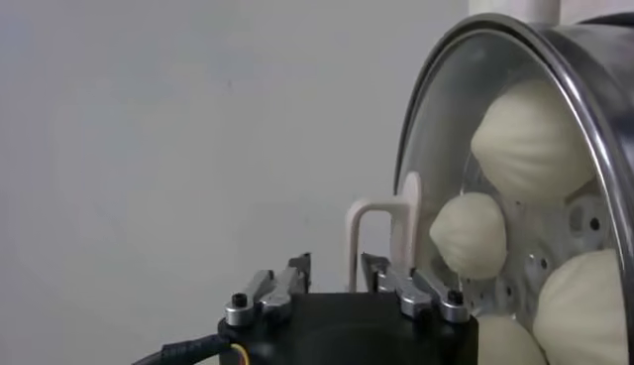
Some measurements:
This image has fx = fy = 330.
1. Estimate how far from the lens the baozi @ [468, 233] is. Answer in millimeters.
Close to 267 mm.
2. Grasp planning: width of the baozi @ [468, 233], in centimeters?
6.1 cm
